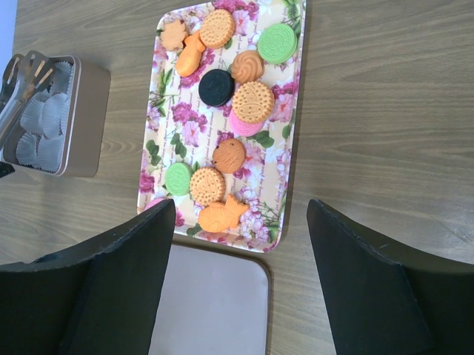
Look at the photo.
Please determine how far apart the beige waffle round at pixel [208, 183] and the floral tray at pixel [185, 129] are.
It's about 3.4in.
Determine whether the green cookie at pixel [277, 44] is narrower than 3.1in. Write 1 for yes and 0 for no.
1
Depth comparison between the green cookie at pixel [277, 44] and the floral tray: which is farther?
It would be the floral tray.
